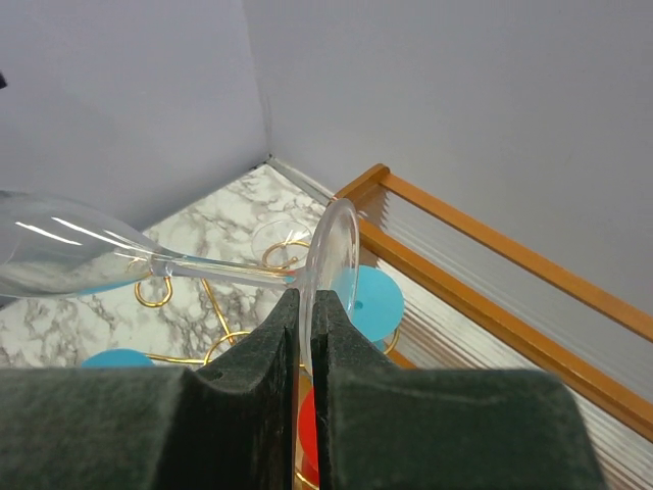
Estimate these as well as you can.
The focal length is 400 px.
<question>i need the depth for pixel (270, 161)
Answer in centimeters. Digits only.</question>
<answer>101.6</answer>
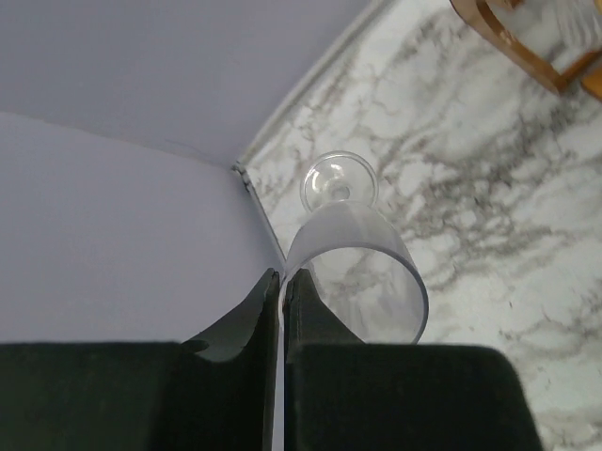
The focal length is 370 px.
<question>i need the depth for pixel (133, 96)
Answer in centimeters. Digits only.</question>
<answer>57.4</answer>
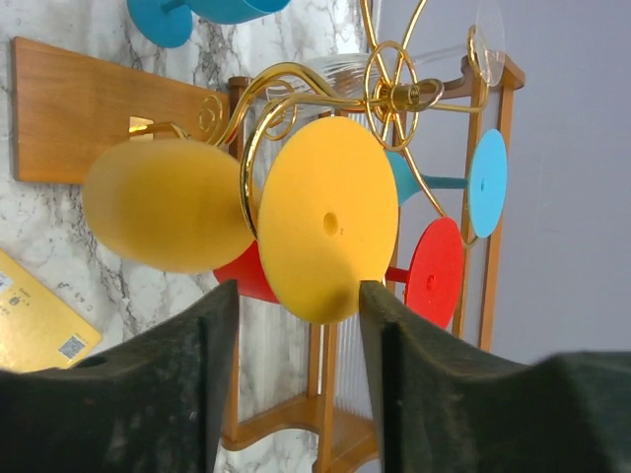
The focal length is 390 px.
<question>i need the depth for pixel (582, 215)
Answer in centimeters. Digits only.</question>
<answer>51.7</answer>
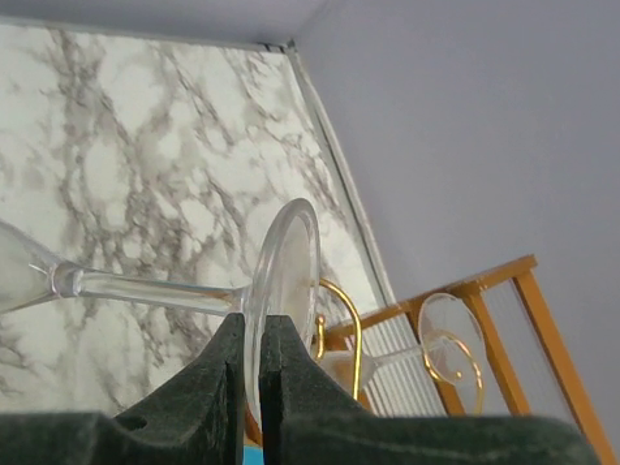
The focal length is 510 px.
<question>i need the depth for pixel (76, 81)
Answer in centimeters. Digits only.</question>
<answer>60.9</answer>
